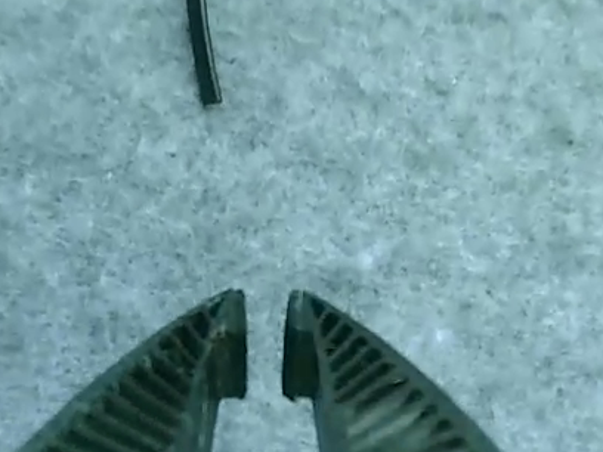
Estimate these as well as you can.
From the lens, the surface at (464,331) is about 143mm away.
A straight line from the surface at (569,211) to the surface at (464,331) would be 36mm long.
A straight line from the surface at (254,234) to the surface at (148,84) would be 41mm long.
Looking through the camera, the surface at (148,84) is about 146mm away.
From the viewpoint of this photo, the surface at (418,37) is 152mm away.
